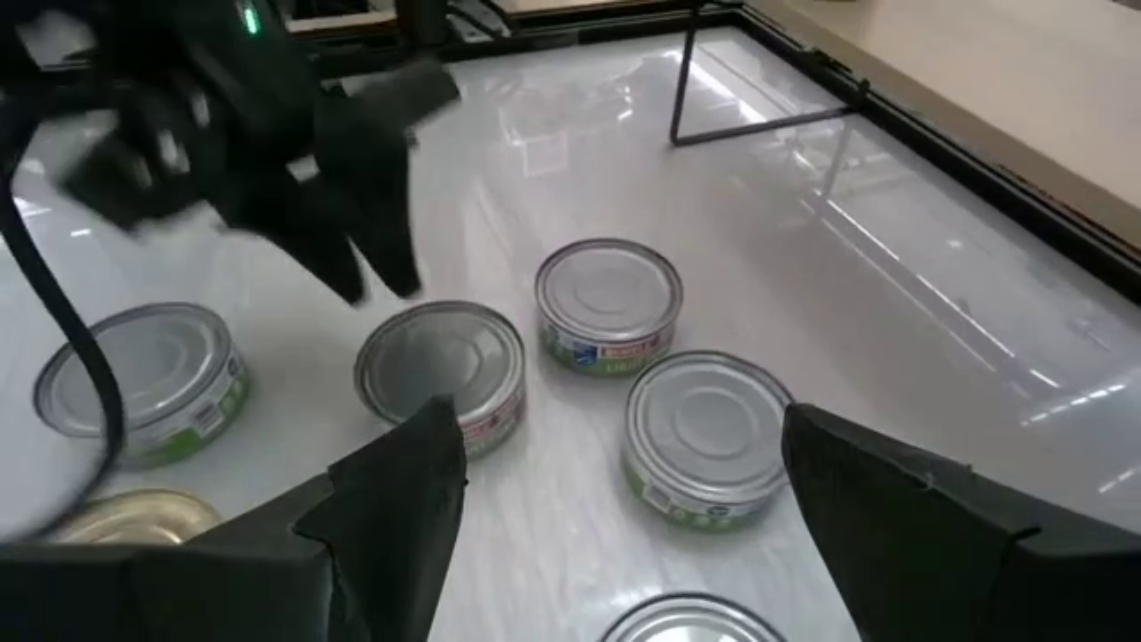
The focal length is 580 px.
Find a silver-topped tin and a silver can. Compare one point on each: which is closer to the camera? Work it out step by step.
Silver-topped tin: at (680, 616), depth ≈ 24.5 cm
Silver can: at (446, 348), depth ≈ 30.7 cm
Compare the depths: 24.5 < 30.7
Answer: silver-topped tin
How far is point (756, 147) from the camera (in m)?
0.515
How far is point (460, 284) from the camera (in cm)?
38.5
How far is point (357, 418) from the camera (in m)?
0.312
